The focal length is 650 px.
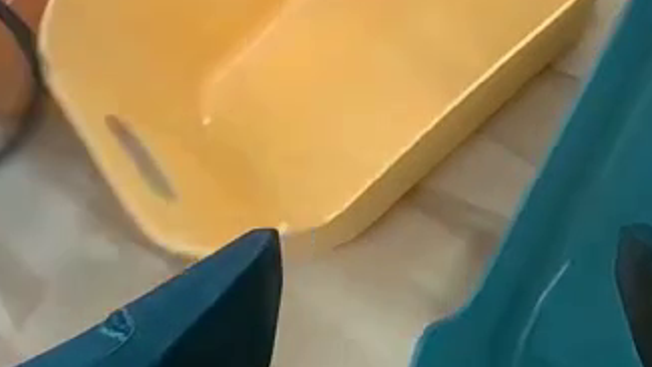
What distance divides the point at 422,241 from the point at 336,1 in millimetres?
164

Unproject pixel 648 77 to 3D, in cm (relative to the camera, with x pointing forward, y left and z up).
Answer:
(32.9, -17.3, 5.7)

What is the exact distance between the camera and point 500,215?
0.345 metres

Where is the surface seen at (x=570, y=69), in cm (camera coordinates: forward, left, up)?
(34.8, -13.7, 6.4)

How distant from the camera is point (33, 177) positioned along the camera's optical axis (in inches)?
18.65

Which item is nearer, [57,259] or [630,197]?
[630,197]

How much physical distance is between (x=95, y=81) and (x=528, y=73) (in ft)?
0.738

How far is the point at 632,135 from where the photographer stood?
1.071 feet

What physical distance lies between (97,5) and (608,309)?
303 millimetres

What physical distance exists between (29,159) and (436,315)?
30.8 cm

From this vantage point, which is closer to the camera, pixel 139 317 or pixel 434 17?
pixel 139 317

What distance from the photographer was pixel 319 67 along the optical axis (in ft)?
1.331

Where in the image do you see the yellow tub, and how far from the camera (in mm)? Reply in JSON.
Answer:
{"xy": [350, 35], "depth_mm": 404}

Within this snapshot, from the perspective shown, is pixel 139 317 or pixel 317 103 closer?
pixel 139 317

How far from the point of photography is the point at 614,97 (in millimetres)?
317

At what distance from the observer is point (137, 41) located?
375mm

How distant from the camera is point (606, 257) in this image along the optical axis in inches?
12.50

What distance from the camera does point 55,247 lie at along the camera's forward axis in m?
0.452
